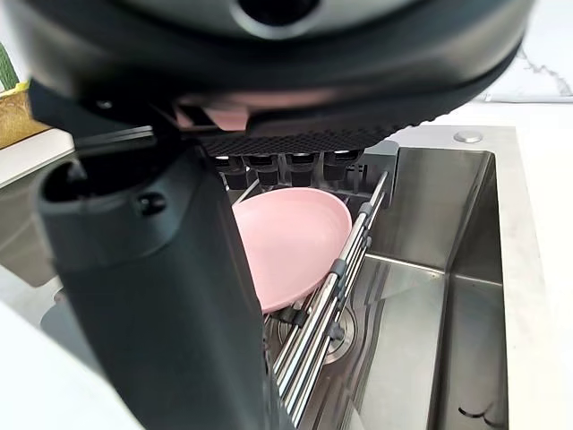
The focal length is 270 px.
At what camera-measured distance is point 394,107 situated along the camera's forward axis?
53mm

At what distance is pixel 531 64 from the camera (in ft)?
1.171

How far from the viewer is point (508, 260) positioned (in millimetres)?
195

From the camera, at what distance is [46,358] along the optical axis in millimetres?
192

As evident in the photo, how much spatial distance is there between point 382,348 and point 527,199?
252mm

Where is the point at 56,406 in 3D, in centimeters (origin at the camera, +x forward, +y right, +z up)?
(16.5, -14.7, -11.6)

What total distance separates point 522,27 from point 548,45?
1.478 feet

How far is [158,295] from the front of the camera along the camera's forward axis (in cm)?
4.3

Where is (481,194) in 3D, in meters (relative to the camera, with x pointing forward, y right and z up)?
(0.311, 0.216, 0.029)

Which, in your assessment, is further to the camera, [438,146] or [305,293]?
[438,146]

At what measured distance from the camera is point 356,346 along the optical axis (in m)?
0.383

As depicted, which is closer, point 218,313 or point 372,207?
point 218,313

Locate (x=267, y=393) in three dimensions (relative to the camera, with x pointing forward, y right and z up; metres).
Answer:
(0.075, -0.007, -0.048)

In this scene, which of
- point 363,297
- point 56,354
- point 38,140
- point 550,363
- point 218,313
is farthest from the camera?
point 38,140

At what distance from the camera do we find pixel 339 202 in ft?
1.060

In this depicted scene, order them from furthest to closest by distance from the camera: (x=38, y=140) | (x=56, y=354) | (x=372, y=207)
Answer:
(x=38, y=140) > (x=372, y=207) > (x=56, y=354)

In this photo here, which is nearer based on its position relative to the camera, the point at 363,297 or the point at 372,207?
the point at 372,207

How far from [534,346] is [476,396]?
2.11 inches

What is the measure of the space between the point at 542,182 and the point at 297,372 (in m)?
0.286

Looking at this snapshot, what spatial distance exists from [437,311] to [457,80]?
0.420 meters

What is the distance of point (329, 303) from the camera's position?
0.724ft

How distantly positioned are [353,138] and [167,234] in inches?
2.00

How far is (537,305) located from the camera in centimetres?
16.8
